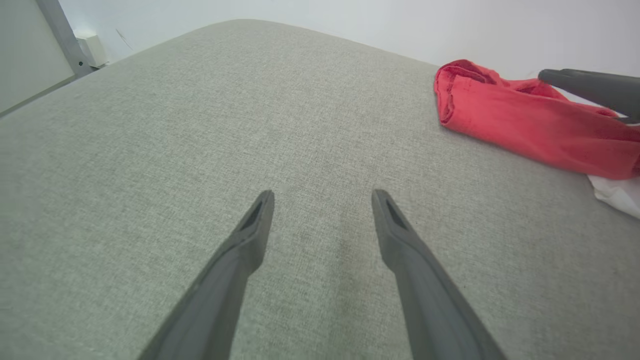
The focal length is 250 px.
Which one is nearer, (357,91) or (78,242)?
(78,242)

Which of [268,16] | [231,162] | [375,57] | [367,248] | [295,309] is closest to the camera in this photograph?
[295,309]

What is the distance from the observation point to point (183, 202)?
0.156 m

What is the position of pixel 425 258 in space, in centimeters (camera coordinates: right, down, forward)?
(3.2, 2.0, 7.3)

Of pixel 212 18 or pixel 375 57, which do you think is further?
pixel 212 18

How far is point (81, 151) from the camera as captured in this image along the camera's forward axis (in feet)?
0.554

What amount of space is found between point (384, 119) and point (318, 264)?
5.94 inches

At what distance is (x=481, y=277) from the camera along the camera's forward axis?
146 millimetres

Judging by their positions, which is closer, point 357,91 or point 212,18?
point 357,91

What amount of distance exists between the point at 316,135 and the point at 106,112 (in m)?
0.180

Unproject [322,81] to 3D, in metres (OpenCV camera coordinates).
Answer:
(0.001, -0.119, 0.259)

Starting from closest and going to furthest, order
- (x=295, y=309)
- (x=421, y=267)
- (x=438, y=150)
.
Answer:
(x=421, y=267), (x=295, y=309), (x=438, y=150)

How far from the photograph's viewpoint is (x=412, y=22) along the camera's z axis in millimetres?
487

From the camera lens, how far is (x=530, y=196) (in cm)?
18.6

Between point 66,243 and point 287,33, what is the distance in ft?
1.224

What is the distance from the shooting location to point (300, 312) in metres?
0.128

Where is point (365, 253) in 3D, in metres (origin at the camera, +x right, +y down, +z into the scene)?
(0.027, 0.038, 0.148)

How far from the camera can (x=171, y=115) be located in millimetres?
199

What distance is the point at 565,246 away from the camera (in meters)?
0.163

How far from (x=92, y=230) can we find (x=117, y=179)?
0.038 m

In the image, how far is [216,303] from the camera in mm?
64

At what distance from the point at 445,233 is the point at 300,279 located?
10.0cm

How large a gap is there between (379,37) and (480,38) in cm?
20.2
